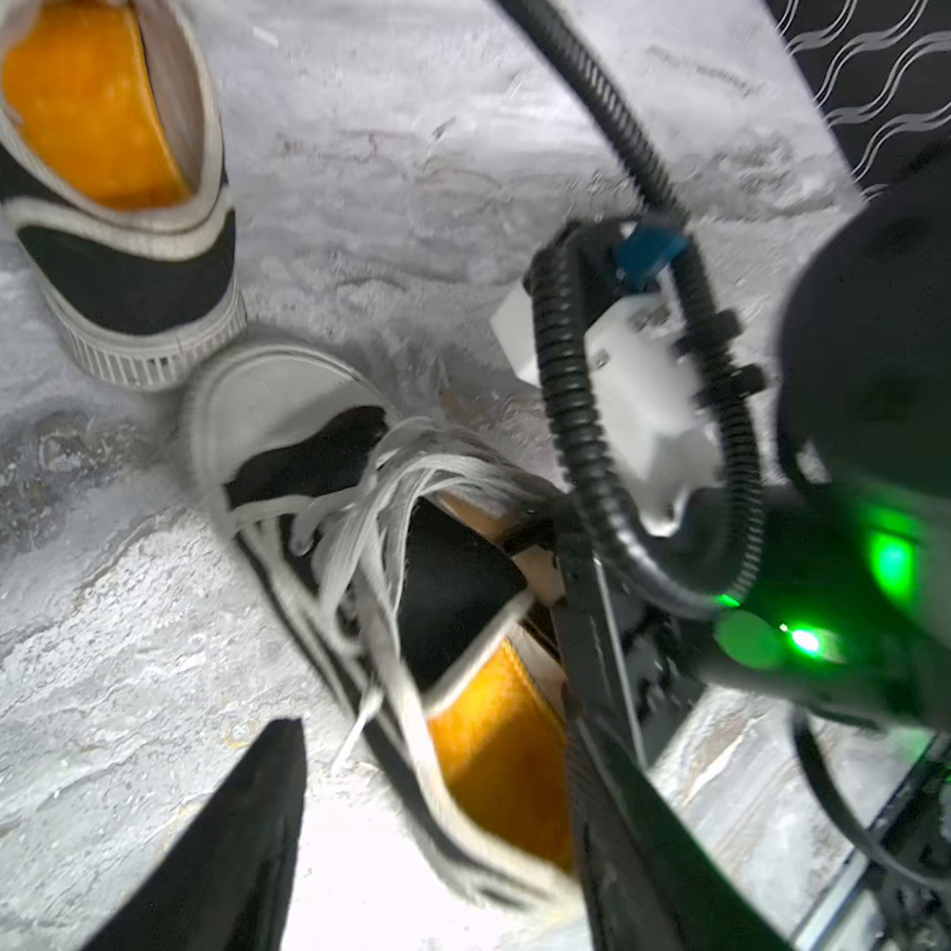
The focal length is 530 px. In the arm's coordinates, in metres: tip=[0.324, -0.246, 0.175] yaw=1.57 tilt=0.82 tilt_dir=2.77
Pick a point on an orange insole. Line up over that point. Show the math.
Orange insole: pixel (78, 97)
Going straight down, the gripper lands at: (350, 694)
Gap right in the picture ~ -0.111 m
Gap up in the picture ~ 0.204 m
Picture right, in the arm's axes = (cos(yaw), sin(yaw)) = (cos(1.57), sin(1.57)) = (0.001, 1.000)
Picture up, in the arm's axes = (-sin(yaw), cos(yaw)) = (-1.000, 0.001)
Move = gap right * picture right + gap up * picture up = -0.111 * (0.001, 1.000) + 0.204 * (-1.000, 0.001) = (-0.204, -0.111) m
Goal = tip + move = (0.324, -0.246) + (-0.204, -0.111) = (0.120, -0.357) m
Distance to move = sqrt((-0.204)**2 + (-0.111)**2) = 0.232 m
Lined up before moving (within 0.02 m)? 0.232 >= 0.02, so no
